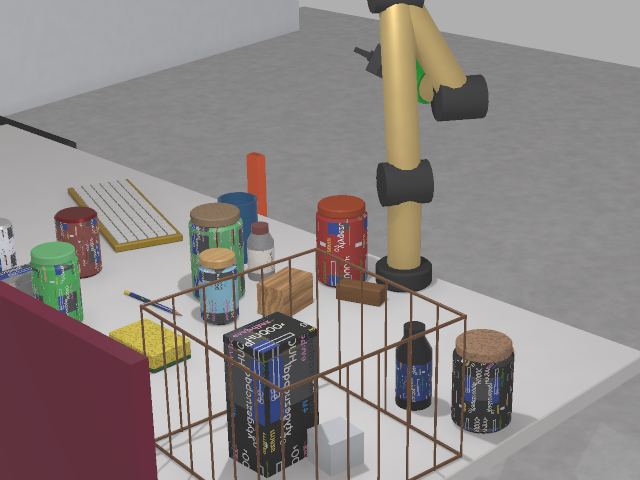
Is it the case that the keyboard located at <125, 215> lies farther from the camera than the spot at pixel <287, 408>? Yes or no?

yes

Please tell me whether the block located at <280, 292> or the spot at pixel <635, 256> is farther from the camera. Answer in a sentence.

The spot at pixel <635, 256> is the more distant one.

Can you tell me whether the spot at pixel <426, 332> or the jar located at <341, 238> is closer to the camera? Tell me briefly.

Looks like the spot at pixel <426, 332>.

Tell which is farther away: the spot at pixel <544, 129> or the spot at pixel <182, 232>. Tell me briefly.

the spot at pixel <544, 129>

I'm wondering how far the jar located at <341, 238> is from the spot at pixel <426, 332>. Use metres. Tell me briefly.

Estimated: 0.59 metres.

